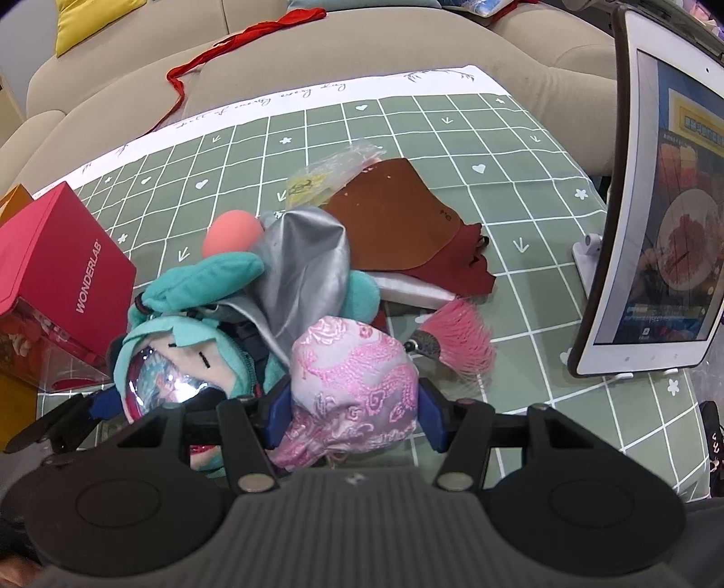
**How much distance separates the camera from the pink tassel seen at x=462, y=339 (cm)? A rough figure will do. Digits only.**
17

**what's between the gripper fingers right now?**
A shiny pink paisley-patterned piece of fabric is between the fingers.

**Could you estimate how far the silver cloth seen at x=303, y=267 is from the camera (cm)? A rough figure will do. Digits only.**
18

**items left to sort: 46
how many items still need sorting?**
There are 46 items left to sort.

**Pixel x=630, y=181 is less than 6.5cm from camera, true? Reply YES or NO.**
NO

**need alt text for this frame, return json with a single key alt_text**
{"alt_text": "Robot gripper over a green grid-patterned table with a pile of fabric items, a WONDERLAB box on the left and a tablet on the right"}

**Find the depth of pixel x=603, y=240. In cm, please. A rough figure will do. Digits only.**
13

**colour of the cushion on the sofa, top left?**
yellow

